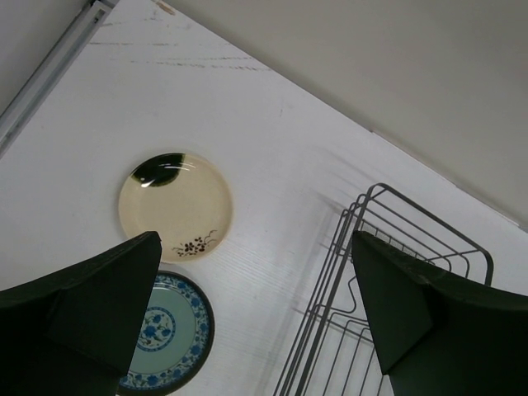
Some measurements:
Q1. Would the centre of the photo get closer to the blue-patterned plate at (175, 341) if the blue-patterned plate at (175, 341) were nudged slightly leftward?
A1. No

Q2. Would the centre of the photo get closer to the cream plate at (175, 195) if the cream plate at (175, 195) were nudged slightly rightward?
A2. Yes

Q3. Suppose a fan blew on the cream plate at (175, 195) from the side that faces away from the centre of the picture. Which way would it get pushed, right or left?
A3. Right

